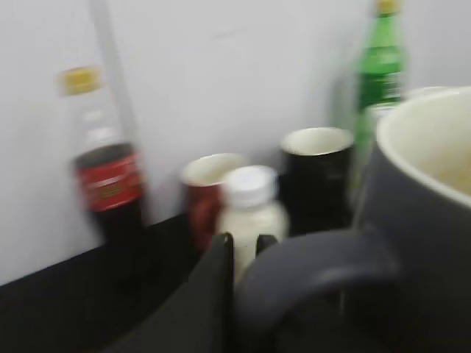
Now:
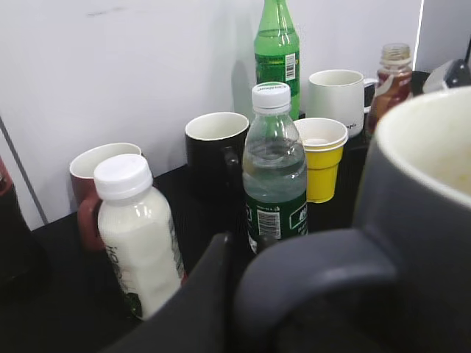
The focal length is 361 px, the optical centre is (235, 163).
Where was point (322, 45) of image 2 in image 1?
[425, 63]
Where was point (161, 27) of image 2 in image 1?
[268, 47]
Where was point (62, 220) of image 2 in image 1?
[170, 220]
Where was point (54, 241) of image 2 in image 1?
[165, 239]
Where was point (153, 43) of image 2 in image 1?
[260, 62]
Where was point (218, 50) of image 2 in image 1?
[318, 67]
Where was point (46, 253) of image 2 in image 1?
[159, 248]
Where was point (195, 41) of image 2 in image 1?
[298, 59]
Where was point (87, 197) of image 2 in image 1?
[199, 202]
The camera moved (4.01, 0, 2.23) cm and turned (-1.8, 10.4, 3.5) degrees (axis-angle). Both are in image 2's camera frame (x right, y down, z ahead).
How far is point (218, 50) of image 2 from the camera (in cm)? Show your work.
Same point in image 1: (318, 67)
Lens distortion: small
Corrected for the turn = (318, 67) rotated by (1.8, -10.4, -3.5) degrees = (245, 54)
Shift in x = 245 - 218 = 27 px
Pixels from centre = 245 - 235 = 10 px
Depth = (focal length * move right - pixels from centre * move ahead) / shift = (361 * 4.01 - 10 * 2.23) / 27 = (1447.61 - 22.3) / 27 = 1425.31 / 27 = 52.8 cm
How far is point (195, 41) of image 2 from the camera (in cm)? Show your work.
Same point in image 1: (298, 59)
Lens distortion: small
Corrected for the turn = (298, 59) rotated by (1.8, -10.4, -3.5) degrees = (225, 46)
Shift in x = 225 - 195 = 30 px
Pixels from centre = 225 - 235 = -10 px
Depth = (focal length * move right - pixels from centre * move ahead) / shift = (361 * 4.01 - (-10) * 2.23) / 30 = (1447.61 - (-22.3)) / 30 = 1469.91 / 30 = 49.0 cm
